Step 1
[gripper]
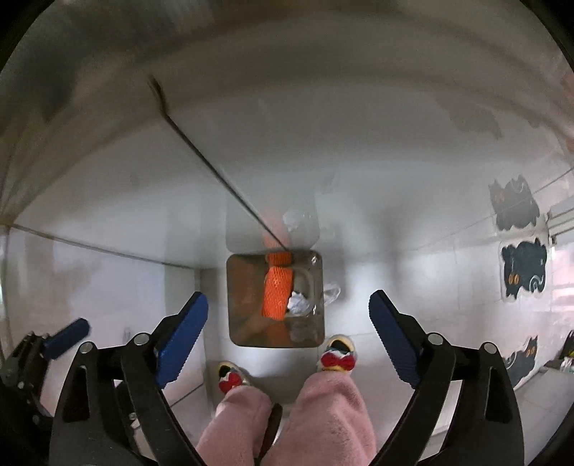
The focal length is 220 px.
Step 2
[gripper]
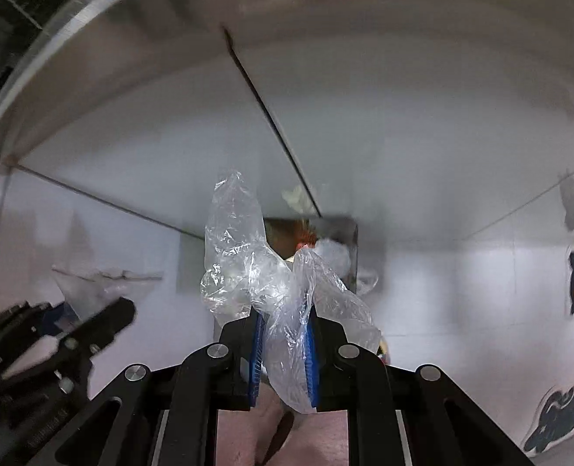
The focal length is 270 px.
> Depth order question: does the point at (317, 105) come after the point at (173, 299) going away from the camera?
no
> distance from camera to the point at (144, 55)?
about 4.9 in
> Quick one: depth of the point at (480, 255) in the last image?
about 26.5 in
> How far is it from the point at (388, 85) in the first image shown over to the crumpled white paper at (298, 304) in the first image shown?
about 15.8 in
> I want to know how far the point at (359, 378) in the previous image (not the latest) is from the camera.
about 25.7 in
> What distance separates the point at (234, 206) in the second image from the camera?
about 4.8 in
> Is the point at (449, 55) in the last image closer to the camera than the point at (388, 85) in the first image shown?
no
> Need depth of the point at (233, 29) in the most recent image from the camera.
about 4.5 in
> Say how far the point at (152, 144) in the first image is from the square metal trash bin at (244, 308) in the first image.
about 15.2 in
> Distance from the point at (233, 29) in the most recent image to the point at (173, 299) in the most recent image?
about 25.4 in
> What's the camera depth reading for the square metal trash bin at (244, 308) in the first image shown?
about 16.8 in
